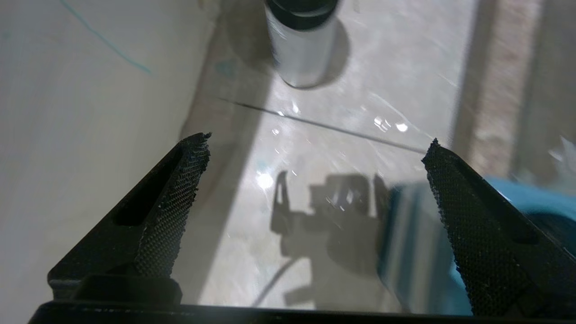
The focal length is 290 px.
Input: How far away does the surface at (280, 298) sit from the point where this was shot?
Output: about 315mm
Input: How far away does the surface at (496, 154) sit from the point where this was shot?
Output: about 288mm
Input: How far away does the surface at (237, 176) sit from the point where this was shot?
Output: about 323mm
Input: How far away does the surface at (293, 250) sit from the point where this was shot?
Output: about 318mm
